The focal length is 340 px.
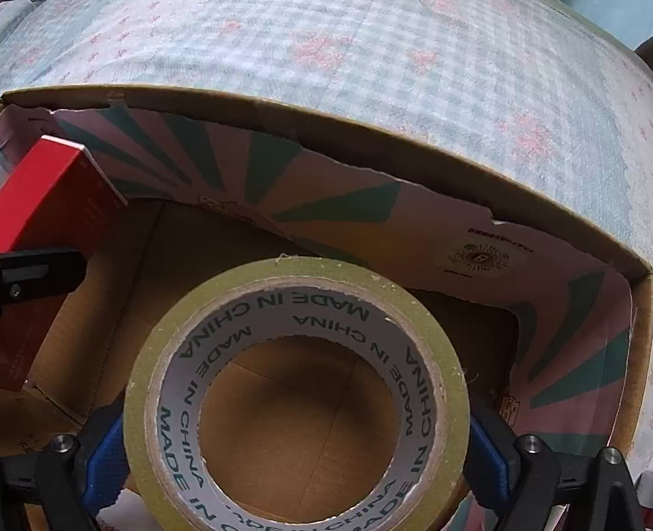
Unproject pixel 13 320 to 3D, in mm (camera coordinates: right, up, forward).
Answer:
(-116, -19, 82)

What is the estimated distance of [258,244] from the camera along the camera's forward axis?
17.1cm

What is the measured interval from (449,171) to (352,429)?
0.128 metres

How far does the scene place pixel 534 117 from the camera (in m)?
0.200

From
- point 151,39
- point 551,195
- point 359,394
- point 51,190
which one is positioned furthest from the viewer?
point 151,39

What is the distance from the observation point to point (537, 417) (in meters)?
0.111

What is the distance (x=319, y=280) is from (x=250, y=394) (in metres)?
0.094

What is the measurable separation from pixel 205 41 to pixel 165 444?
0.290 metres

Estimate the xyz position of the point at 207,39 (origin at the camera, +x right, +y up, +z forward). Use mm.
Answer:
(-96, 196, 225)

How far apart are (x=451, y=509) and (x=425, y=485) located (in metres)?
0.103

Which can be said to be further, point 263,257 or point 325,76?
point 325,76

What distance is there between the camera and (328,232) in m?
0.136

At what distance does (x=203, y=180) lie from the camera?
0.449ft

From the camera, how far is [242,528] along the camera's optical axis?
0.067 meters

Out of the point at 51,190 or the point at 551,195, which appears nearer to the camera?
the point at 51,190

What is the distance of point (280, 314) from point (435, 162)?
2.53 inches

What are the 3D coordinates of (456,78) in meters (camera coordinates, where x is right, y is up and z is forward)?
(0.100, 0.139, 0.207)

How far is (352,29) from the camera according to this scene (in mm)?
221

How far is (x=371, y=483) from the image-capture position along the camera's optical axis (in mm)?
143

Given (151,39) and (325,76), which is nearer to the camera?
(325,76)

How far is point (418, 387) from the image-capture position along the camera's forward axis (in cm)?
9.0

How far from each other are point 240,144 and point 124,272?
0.121m

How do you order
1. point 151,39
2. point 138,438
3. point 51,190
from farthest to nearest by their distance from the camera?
point 151,39, point 51,190, point 138,438
